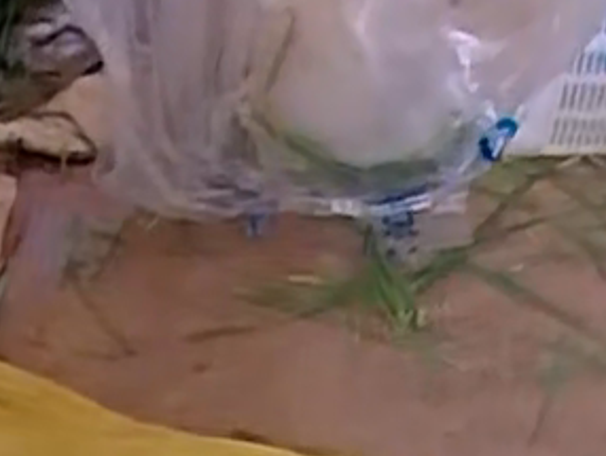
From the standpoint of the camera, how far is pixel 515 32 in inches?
55.92

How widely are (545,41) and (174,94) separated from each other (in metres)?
0.399

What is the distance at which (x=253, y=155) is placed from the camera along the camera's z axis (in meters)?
1.437

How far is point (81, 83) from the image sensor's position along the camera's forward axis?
169.6cm

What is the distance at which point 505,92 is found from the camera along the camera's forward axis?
57.87 inches

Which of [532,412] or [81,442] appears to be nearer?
[81,442]

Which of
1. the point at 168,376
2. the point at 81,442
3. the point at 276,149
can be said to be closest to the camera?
the point at 81,442

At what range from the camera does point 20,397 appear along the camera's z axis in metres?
1.117

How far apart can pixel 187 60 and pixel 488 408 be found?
0.499 metres

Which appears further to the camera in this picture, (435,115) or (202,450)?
(435,115)

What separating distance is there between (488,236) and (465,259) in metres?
0.086

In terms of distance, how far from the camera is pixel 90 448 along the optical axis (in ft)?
3.550

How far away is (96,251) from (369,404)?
0.372 metres

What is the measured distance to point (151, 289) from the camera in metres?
1.359

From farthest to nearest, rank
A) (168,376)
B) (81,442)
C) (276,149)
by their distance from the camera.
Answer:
(276,149) > (168,376) > (81,442)

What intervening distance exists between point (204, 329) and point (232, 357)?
0.046 metres

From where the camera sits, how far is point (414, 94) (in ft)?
4.963

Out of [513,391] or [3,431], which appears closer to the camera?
[3,431]

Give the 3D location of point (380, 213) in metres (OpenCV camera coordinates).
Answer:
(0.085, -0.017, 1.501)

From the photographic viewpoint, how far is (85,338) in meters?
1.291

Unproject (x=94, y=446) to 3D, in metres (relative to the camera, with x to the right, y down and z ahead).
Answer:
(-0.166, 0.173, 1.086)

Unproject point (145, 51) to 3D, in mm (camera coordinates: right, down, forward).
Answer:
(-173, -192, 1479)

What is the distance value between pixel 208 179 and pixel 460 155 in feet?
0.917
